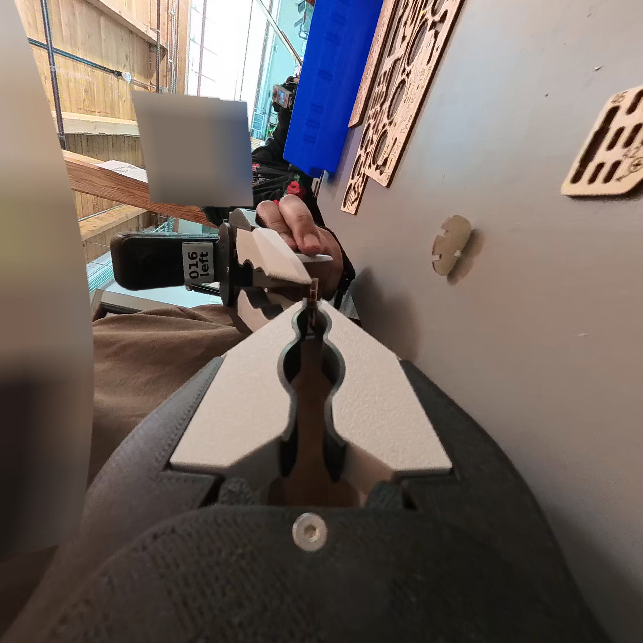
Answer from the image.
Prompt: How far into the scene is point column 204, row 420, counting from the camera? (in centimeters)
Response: 7.2 cm.

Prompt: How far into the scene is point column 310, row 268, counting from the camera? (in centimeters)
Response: 24.1 cm.

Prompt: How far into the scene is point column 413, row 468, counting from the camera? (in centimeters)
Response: 6.4 cm.

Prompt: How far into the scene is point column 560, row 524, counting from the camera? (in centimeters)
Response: 8.2 cm.

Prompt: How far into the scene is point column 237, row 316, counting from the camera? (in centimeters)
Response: 24.4 cm.

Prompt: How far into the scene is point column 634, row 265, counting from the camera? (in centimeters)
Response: 8.0 cm.

